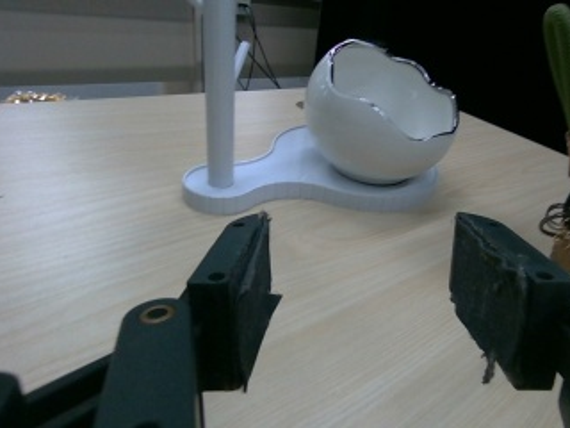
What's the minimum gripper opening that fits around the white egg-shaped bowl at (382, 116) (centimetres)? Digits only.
12.5
